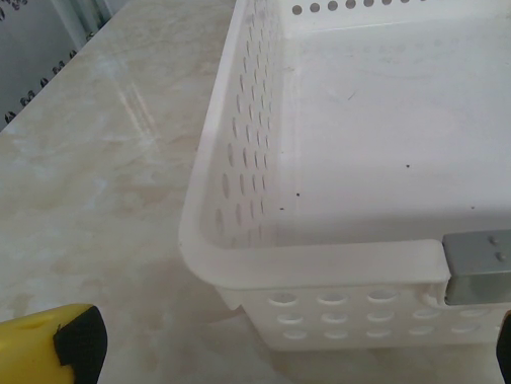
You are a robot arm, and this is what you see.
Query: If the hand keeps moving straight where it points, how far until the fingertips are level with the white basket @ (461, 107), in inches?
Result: 6.9 inches.
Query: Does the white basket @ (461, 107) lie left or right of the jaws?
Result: Right.
